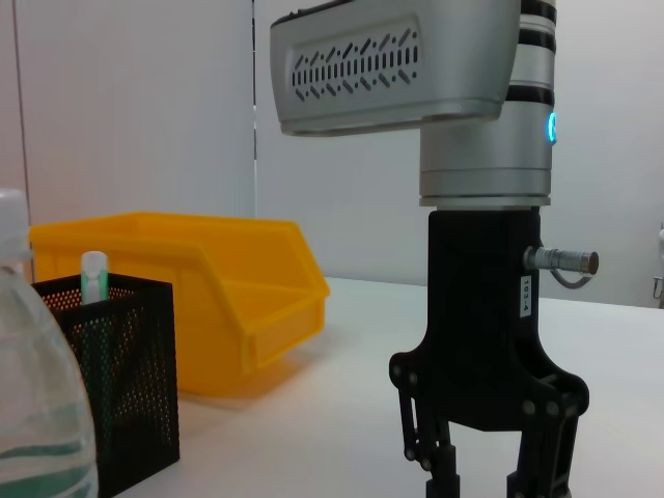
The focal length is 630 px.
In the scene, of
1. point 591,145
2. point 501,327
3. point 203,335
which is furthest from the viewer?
point 591,145

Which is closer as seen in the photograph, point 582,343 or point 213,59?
point 582,343

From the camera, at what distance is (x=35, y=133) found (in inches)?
22.28

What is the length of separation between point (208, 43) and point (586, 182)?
1750 millimetres

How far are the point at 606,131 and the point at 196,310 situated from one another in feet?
6.66

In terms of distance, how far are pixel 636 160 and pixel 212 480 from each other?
213.0 cm

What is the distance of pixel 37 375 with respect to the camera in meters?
0.18

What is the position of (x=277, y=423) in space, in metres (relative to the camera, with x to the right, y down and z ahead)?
(-0.033, 0.119, 0.438)

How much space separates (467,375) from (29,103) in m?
0.48

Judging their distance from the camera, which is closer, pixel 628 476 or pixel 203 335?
pixel 628 476

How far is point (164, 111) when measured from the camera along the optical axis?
28.42 inches

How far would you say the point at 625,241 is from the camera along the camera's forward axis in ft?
7.18

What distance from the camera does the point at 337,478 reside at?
1.204 ft

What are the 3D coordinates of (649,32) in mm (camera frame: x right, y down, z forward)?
(1043, -703, 2045)

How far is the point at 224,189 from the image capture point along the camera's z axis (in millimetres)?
848

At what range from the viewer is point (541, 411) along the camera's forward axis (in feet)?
0.73

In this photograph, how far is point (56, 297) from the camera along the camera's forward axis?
384 mm

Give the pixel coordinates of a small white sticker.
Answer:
(525, 294)
